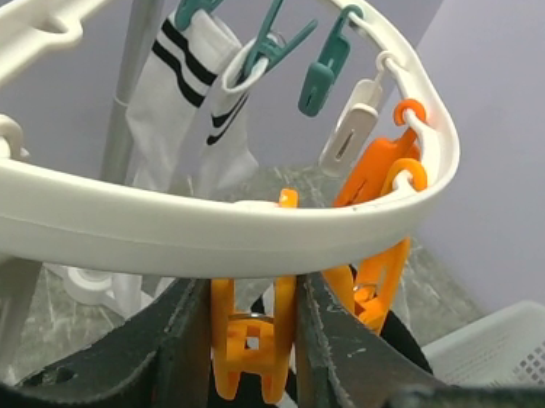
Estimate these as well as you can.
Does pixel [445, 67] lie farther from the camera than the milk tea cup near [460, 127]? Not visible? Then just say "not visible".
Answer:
not visible
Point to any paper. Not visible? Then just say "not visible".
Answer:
not visible
